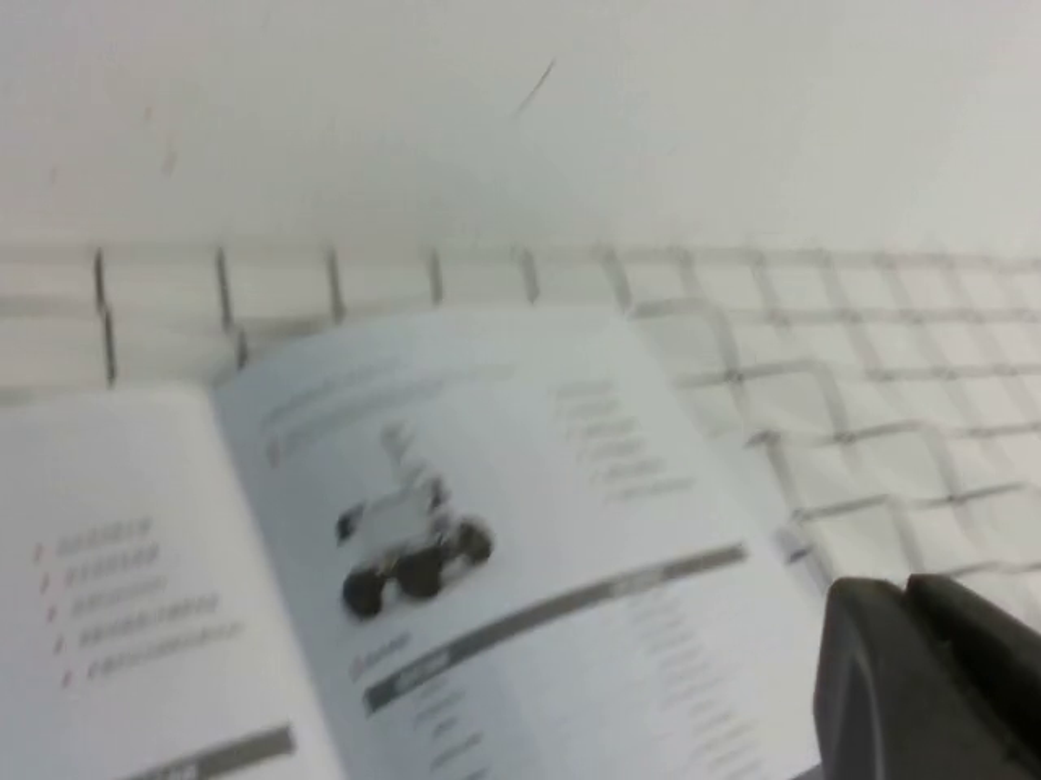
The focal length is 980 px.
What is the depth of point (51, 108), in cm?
37.2
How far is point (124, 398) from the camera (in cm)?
38.7
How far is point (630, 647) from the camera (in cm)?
37.9
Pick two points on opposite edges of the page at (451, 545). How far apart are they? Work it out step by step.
Physical size ≈ 21.6 cm
Edge pixels: (267, 545), (762, 545)
Size in pixels = 762 - 267 = 495 px
